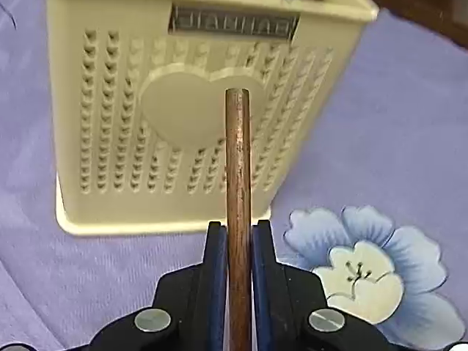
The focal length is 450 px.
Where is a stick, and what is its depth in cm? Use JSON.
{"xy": [243, 281], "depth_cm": 11.2}
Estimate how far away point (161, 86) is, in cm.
18.6
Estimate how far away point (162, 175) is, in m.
0.23
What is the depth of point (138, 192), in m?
0.23
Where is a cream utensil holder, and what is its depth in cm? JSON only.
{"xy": [146, 46], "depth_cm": 17.1}
